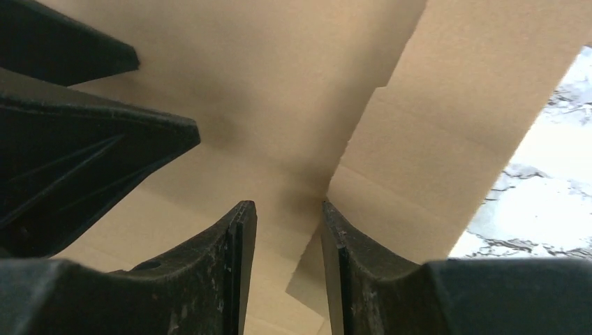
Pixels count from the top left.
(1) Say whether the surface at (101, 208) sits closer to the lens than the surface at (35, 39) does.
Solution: yes
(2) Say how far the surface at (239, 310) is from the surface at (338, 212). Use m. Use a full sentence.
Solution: A straight line from the surface at (239, 310) to the surface at (338, 212) would be 0.052 meters long.
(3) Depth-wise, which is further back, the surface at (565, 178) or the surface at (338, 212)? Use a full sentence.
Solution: For the surface at (565, 178) versus the surface at (338, 212), the deeper object is the surface at (565, 178).
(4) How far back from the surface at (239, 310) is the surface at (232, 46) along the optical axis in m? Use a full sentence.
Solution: In this image, the surface at (232, 46) is behind the surface at (239, 310) by roughly 0.068 meters.
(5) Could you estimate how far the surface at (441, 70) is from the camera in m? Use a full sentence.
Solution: Along the camera's viewing axis, the surface at (441, 70) is 0.128 meters out.
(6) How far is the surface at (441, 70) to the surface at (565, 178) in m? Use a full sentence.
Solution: The direct distance between the surface at (441, 70) and the surface at (565, 178) works out to 0.127 meters.
